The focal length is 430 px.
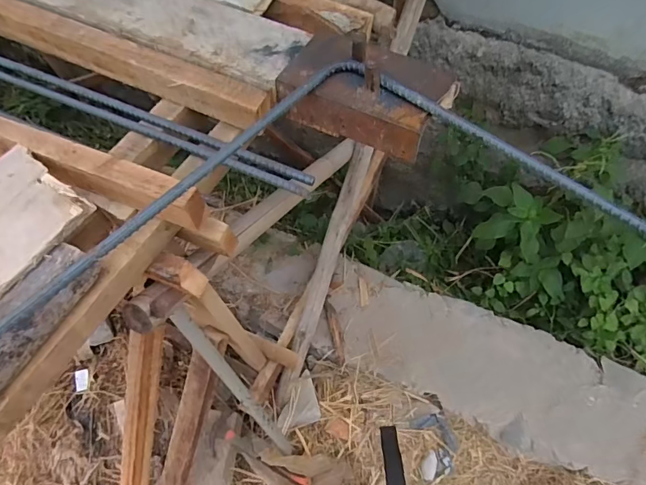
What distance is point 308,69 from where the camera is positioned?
568mm

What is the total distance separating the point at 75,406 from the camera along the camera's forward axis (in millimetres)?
1313

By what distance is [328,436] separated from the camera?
132.6cm

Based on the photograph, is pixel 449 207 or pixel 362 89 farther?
pixel 449 207

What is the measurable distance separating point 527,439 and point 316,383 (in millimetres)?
663

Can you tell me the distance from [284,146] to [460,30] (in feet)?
3.34

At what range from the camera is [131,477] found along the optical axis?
3.203 ft

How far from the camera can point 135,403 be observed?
2.878ft

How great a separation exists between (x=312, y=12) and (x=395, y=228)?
5.386ft

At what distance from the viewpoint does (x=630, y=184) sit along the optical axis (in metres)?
1.56

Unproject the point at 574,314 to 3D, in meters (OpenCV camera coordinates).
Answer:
(0.942, 0.270, 1.611)

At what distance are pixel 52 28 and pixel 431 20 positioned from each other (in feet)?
4.00

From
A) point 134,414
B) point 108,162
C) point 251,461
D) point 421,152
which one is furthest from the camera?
point 421,152

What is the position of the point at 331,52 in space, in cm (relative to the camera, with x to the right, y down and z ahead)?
(1.1, -25.6, 57.9)

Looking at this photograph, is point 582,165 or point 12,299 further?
point 582,165

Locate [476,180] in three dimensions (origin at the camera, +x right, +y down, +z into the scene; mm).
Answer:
(648, -261, 1819)

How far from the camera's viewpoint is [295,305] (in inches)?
56.99

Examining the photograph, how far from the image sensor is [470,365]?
137.8 cm

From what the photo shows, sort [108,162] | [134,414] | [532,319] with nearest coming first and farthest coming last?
[108,162], [134,414], [532,319]

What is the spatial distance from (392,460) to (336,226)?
79.8 cm

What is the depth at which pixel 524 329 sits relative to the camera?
146.6 cm

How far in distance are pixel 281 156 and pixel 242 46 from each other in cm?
168.2

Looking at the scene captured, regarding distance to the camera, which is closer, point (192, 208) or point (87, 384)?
point (192, 208)
